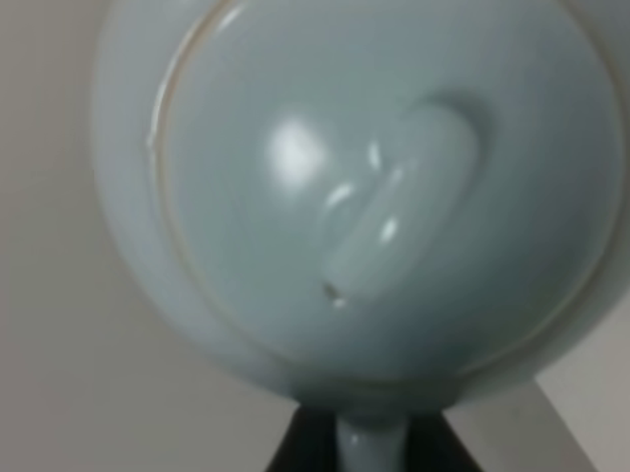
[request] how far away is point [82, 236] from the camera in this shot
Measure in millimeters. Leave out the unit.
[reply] 301
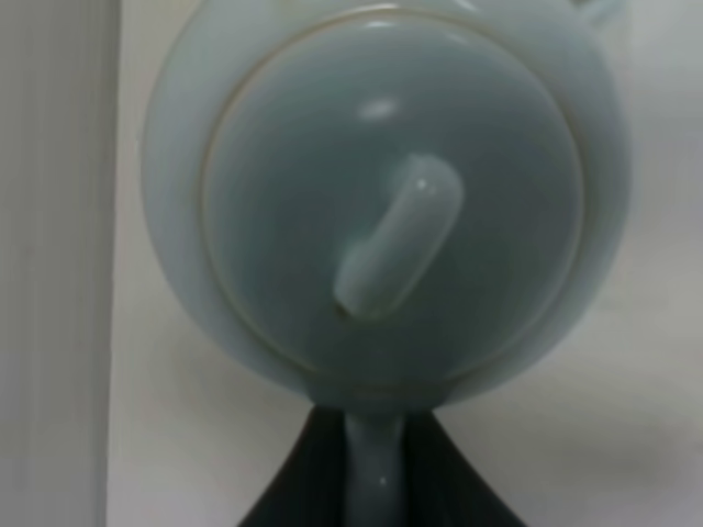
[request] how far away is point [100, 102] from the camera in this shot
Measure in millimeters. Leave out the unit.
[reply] 305
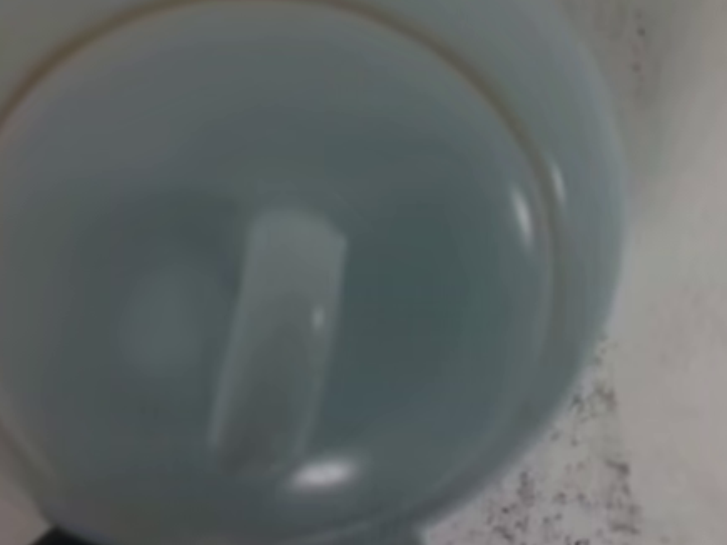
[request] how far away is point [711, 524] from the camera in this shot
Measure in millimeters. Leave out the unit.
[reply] 188
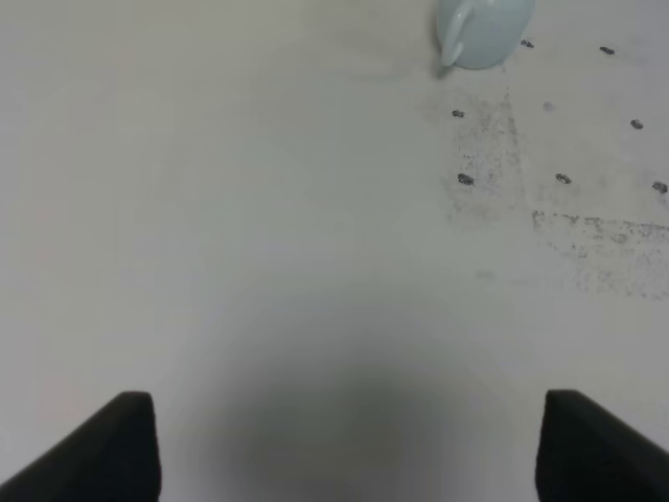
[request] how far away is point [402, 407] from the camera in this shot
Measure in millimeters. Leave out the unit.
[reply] 348
